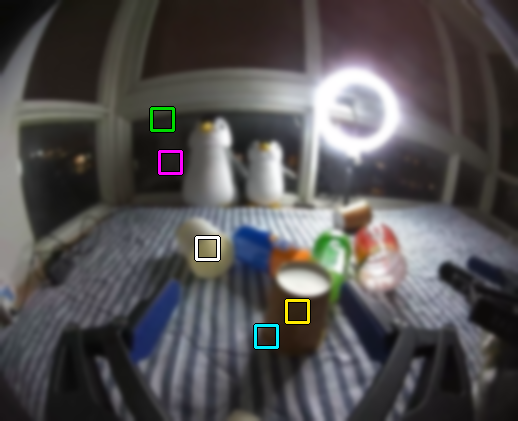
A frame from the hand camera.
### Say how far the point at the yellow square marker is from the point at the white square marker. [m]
approx. 0.160 m

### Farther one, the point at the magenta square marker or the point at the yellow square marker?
the point at the magenta square marker

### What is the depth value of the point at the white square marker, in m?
approx. 0.269 m

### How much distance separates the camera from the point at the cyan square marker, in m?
approx. 0.186 m

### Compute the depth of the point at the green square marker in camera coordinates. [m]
approx. 0.582 m

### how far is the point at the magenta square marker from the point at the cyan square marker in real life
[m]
approx. 0.660 m

